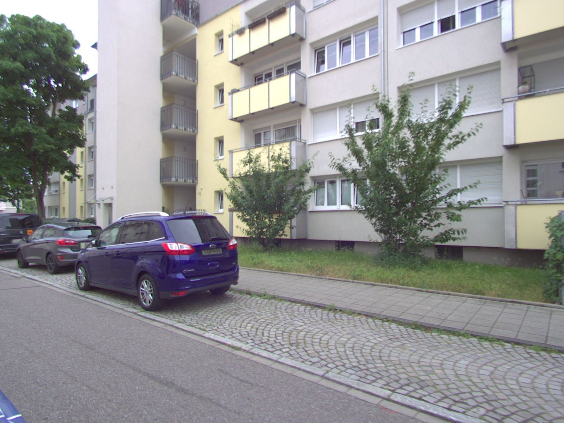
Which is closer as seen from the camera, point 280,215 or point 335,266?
point 335,266

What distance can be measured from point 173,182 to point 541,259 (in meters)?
15.5

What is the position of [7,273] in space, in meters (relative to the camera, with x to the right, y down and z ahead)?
(-8.53, 1.88, 10.54)

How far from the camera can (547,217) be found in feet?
30.7

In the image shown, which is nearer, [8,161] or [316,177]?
[316,177]

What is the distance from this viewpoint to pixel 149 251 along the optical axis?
19.1ft

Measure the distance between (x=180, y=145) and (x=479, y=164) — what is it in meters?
16.1

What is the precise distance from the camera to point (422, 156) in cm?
996

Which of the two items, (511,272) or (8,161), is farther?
(8,161)

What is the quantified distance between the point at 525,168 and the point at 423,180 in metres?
4.68

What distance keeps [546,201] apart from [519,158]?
1633mm

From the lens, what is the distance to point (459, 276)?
7.47 m

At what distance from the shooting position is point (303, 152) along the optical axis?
1489 centimetres

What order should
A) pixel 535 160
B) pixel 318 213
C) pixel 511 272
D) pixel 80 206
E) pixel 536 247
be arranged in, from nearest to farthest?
pixel 511 272 → pixel 536 247 → pixel 535 160 → pixel 318 213 → pixel 80 206

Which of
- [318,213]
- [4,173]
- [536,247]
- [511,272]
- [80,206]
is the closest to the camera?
[511,272]

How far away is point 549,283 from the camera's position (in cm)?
748

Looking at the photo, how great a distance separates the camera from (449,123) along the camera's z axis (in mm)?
8496

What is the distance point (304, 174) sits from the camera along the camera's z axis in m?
12.7

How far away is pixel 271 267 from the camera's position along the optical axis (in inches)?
388

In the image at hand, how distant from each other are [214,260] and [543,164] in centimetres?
1008

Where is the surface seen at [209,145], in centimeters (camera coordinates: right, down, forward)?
(-393, -344, 1887)

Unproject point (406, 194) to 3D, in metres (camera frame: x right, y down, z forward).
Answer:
(3.13, -0.41, 9.10)

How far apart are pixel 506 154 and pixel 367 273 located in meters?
5.83
